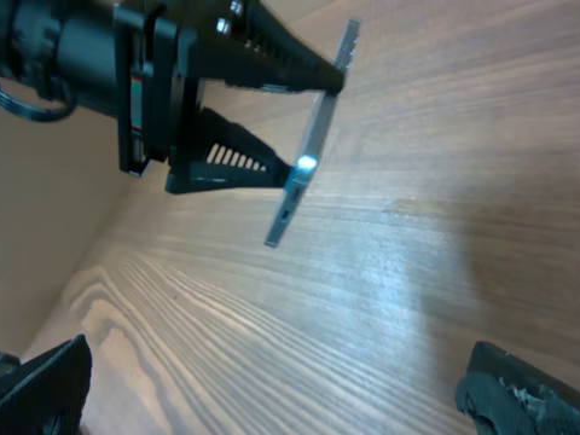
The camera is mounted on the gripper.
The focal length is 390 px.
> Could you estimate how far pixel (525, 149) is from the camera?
Around 0.283 meters.
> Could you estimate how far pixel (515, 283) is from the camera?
Around 0.242 meters.
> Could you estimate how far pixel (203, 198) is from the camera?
Around 0.581 meters.
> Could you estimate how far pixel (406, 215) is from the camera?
Around 0.322 meters.
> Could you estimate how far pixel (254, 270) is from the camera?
Around 0.416 meters.
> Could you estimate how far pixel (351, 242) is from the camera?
Around 0.347 meters.
